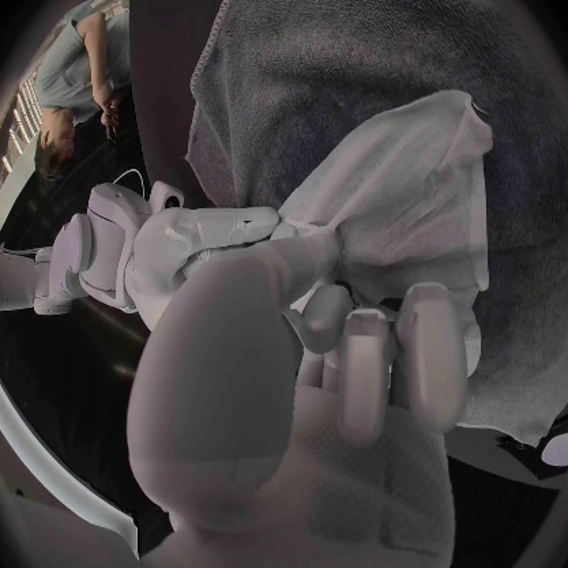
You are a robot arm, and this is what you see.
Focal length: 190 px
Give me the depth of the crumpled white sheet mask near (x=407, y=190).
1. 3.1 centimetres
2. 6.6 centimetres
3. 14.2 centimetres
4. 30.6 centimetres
2. 6.6 centimetres

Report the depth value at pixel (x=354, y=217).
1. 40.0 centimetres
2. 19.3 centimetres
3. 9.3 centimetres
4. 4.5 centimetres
3. 9.3 centimetres

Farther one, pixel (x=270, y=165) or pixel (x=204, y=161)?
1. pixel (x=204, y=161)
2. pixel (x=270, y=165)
1. pixel (x=204, y=161)

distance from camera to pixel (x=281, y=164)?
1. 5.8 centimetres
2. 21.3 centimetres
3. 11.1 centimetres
3. 11.1 centimetres

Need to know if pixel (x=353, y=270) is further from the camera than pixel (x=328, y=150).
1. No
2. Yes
2. Yes

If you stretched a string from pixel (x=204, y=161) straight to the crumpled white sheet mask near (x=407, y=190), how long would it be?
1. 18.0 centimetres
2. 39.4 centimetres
1. 18.0 centimetres

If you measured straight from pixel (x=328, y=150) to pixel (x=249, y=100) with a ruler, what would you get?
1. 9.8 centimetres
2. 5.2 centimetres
2. 5.2 centimetres

